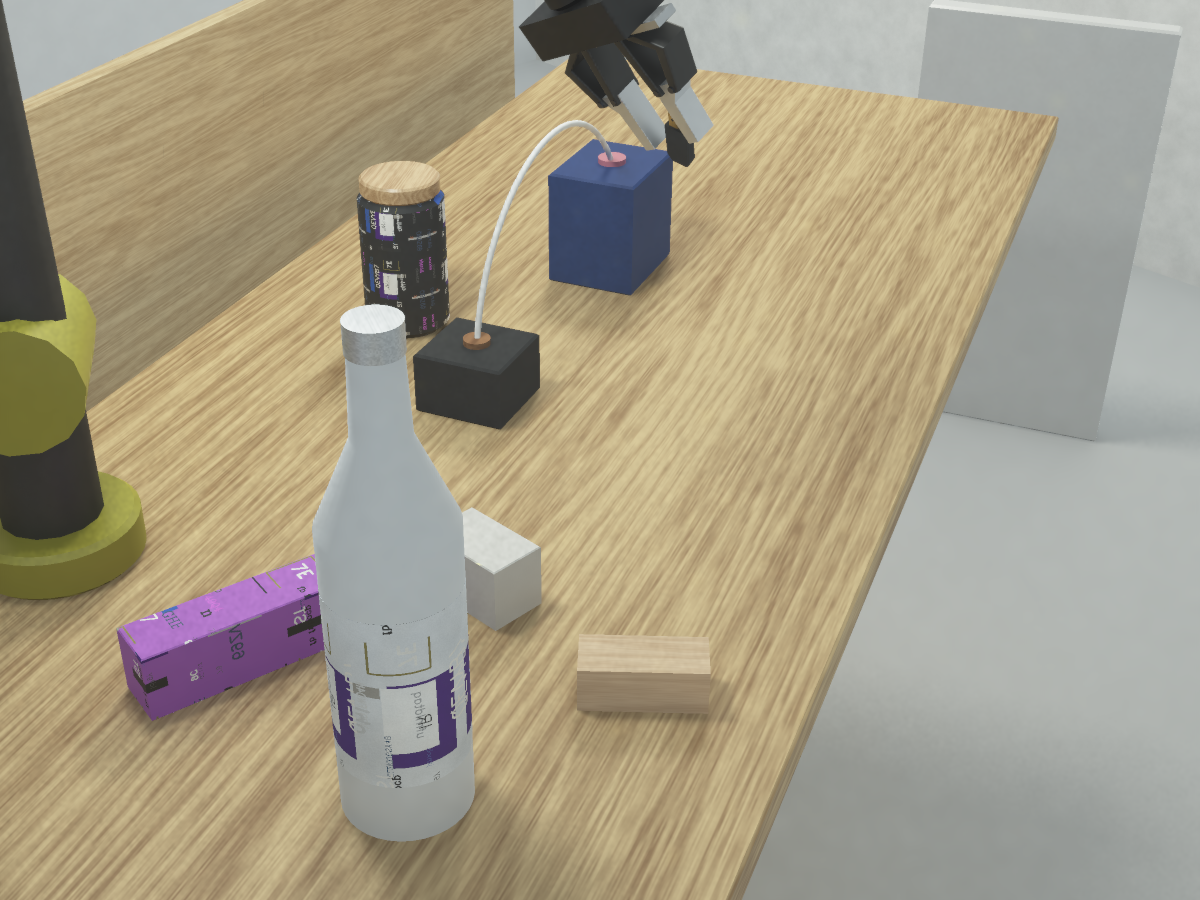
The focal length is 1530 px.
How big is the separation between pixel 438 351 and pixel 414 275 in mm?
123

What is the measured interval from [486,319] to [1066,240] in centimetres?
153.4

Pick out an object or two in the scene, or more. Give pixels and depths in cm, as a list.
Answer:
- USB stick (678, 144): 100.3 cm
- jar (405, 243): 129.5 cm

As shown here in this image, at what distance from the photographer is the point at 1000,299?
270.1cm

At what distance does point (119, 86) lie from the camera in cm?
133.9

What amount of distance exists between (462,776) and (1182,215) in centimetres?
286.9

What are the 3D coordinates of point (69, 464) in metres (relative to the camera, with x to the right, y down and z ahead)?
(-0.348, 0.010, 1.006)

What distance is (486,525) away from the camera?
1020 millimetres

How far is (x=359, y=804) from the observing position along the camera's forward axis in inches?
32.97

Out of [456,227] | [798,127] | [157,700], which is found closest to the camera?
[157,700]

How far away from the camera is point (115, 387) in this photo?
4.661 ft

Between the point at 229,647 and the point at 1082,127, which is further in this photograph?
the point at 1082,127

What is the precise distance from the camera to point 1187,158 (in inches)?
127.53

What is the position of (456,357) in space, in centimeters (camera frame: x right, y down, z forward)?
(-11.3, -7.3, 120.8)

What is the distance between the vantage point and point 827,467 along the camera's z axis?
1.175 metres

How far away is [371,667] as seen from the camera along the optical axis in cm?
77.9

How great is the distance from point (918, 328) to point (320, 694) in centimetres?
68.0

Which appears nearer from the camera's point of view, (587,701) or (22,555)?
(587,701)
